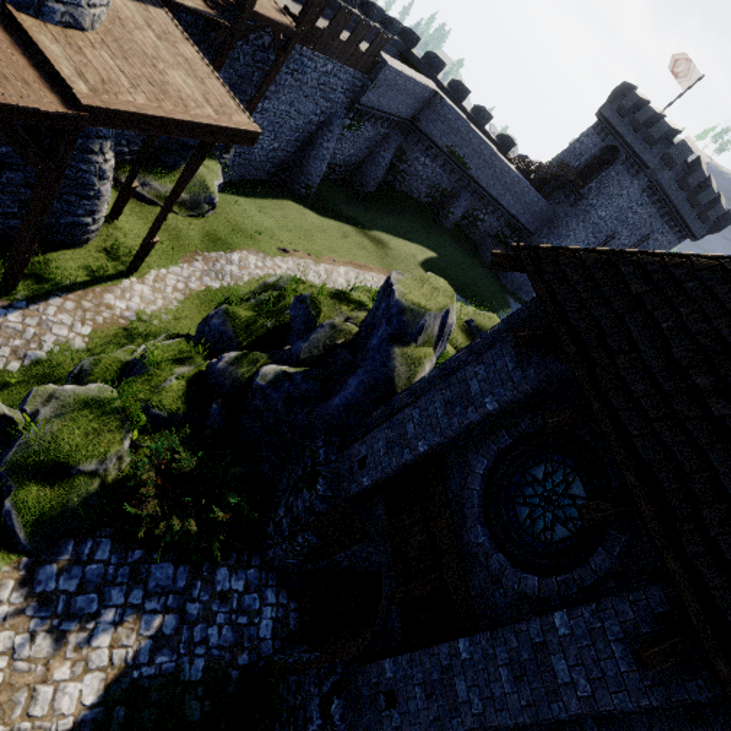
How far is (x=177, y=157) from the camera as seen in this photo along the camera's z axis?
19.0 metres

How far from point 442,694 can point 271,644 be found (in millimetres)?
4137

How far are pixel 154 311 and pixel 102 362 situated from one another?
427 cm

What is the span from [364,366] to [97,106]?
7128mm

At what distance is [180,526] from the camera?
8.11m

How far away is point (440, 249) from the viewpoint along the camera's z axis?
36425 millimetres

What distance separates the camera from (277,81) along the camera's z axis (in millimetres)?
22334

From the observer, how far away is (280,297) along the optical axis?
1396 centimetres

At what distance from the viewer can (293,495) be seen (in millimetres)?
9790

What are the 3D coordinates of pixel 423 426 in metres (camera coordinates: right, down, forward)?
(1.03, 1.06, 7.99)

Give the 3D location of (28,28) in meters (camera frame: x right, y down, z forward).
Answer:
(-6.21, -6.24, 9.13)

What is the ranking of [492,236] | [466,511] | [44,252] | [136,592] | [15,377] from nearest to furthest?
[466,511], [136,592], [15,377], [44,252], [492,236]

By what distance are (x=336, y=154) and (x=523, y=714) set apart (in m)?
33.1

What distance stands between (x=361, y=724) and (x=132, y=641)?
3.98 m

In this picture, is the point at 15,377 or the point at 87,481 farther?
the point at 15,377

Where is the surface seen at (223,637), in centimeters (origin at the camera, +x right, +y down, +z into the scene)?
(-257, 497, 846)

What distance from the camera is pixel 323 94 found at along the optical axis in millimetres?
25559

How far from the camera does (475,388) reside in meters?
7.36

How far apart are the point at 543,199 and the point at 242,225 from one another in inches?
1192

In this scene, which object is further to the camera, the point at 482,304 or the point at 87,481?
the point at 482,304

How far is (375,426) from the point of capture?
9.24m

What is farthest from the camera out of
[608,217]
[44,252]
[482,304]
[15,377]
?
[608,217]
